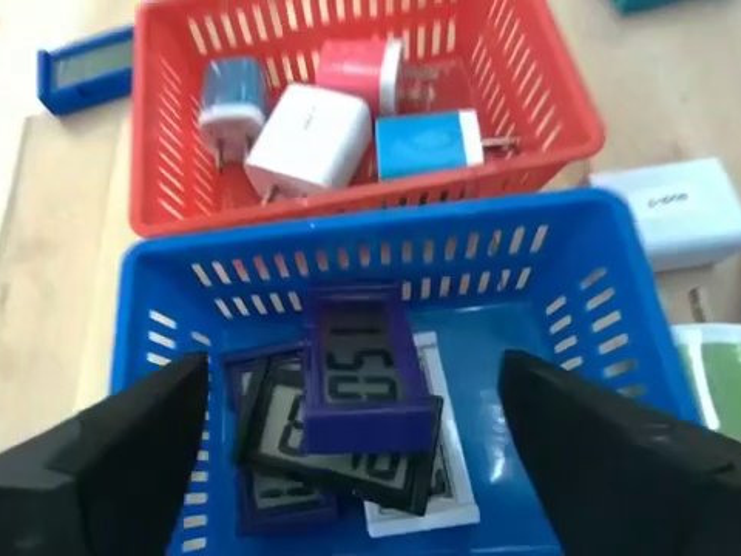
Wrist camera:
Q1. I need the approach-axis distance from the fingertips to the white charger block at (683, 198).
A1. About 7.8 cm, forward only.

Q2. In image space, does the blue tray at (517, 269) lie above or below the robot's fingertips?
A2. In the photo, the blue tray at (517, 269) is above the robot's fingertips.

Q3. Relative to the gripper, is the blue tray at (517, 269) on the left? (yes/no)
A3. no

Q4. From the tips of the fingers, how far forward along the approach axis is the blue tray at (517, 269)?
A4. I'd say 7.0 cm.

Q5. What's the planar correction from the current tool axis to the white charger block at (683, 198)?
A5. In the gripper's own frame, pointing the fingers straight at the white charger block at (683, 198) calls for a shift of 12.0 cm right and 2.4 cm up.

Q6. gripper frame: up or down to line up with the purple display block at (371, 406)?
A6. In the gripper's frame, the vertical direction toward the purple display block at (371, 406) is down.

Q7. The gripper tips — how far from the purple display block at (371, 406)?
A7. It's 2.9 cm.

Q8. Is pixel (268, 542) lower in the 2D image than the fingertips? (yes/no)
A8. Yes.

